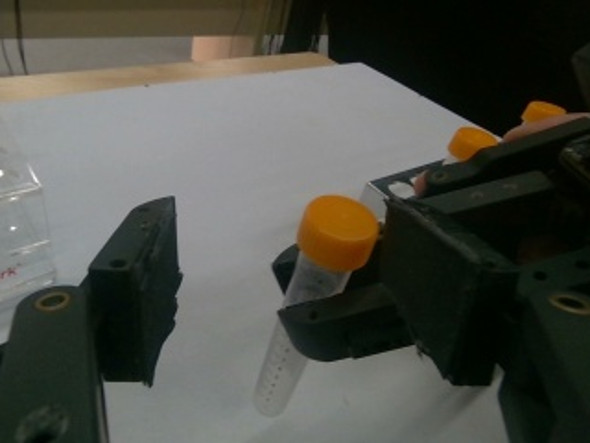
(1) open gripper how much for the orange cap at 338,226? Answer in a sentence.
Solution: The estimated width of the orange cap at 338,226 is 2 cm.
